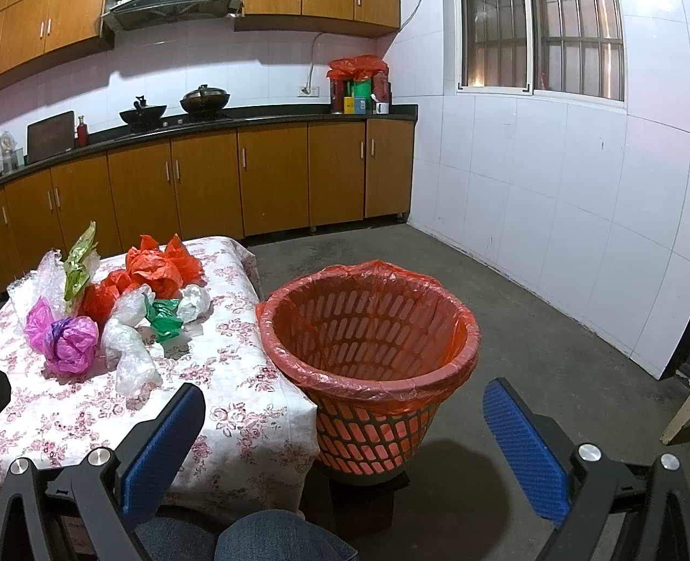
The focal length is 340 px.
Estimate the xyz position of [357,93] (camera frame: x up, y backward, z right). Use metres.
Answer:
(1.356, -2.169, 0.088)

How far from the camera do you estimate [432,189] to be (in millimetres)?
2094

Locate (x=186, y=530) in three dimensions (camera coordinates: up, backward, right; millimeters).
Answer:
(-244, -232, -156)

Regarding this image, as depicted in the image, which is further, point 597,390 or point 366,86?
point 366,86

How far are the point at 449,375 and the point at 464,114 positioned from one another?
1803mm

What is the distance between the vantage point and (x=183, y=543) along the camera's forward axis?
21.3 cm

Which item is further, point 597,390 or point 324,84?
point 324,84

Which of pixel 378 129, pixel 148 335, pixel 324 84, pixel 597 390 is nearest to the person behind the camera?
pixel 148 335

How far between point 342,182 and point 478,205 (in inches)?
33.58

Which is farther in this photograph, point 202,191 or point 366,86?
point 366,86

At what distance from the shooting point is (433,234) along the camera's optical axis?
85.66 inches

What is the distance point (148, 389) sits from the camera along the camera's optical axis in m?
0.298

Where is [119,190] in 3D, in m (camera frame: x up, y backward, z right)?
(0.506, -1.509, -1.247)

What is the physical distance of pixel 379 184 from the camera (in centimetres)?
218.6

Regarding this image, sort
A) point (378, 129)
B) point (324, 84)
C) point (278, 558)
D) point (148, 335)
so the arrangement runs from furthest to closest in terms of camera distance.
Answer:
point (324, 84) → point (378, 129) → point (148, 335) → point (278, 558)

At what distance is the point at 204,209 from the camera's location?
1780 mm

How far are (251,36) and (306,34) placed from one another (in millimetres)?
420

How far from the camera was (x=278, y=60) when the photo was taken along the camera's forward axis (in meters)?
2.035

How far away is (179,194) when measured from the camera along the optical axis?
1.681 meters

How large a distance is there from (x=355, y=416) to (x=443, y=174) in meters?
1.904

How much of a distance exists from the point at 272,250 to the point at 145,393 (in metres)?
1.725

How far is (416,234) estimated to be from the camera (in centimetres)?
223.7

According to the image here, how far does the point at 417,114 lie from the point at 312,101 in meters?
0.801
